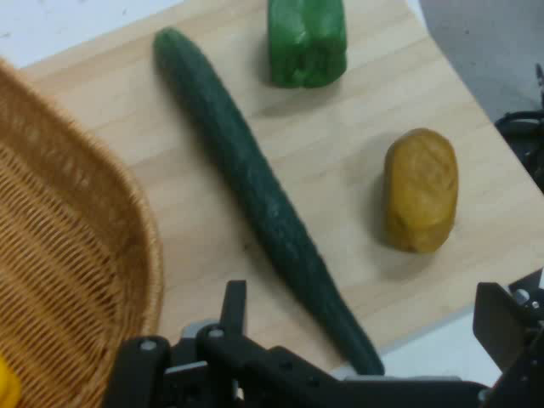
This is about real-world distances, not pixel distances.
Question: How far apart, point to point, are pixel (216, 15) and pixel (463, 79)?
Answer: 30 in

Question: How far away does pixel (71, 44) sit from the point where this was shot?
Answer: 19 in

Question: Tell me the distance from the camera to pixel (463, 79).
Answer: 43 in

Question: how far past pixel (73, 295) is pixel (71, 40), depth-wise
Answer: 3 in

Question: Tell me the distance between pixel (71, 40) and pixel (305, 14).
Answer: 9 in

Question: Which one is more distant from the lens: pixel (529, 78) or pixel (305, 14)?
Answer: Pixel (529, 78)

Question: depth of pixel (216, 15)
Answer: 19 in

